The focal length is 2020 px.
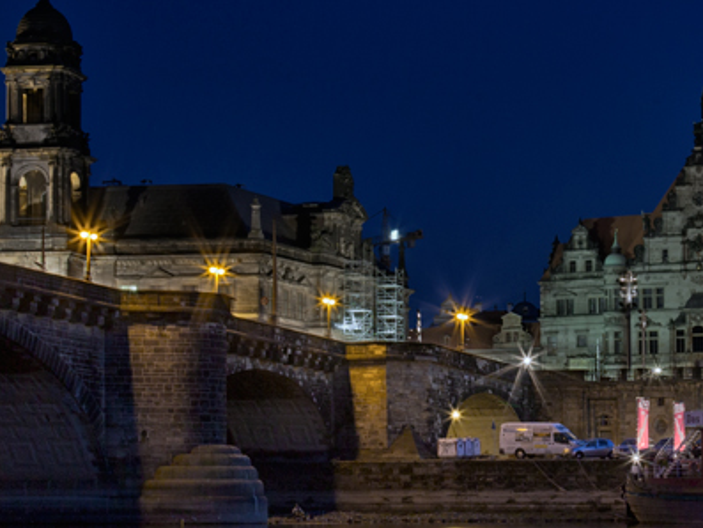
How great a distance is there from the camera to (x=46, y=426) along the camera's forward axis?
65.7m

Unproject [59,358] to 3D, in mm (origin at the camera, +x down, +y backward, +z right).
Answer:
(2864, -62707, -8822)

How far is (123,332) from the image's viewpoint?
68246 mm

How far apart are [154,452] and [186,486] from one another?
1.86 m

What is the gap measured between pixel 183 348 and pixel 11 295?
10.5 metres

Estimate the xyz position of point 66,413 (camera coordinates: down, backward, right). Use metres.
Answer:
(4.71, -65.16, -8.94)

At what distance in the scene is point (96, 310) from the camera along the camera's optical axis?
66275 millimetres

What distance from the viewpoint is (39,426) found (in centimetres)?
6574

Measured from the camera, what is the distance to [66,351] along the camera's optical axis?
63604 millimetres

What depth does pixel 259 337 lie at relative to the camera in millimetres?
78861

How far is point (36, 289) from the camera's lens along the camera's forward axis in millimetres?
60702

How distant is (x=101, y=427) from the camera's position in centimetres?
6625

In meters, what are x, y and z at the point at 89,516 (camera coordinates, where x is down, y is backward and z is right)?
(7.97, -65.38, -8.23)

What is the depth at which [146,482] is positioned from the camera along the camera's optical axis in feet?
221

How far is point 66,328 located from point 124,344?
456 cm
